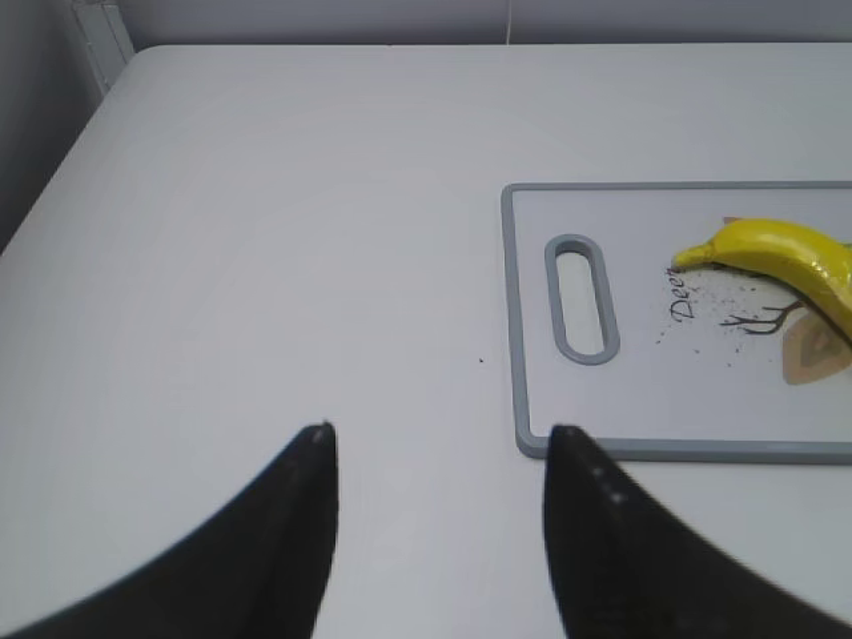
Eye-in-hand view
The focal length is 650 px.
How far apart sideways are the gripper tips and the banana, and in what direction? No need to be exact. right 9 inches
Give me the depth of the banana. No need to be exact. approx. 16 inches
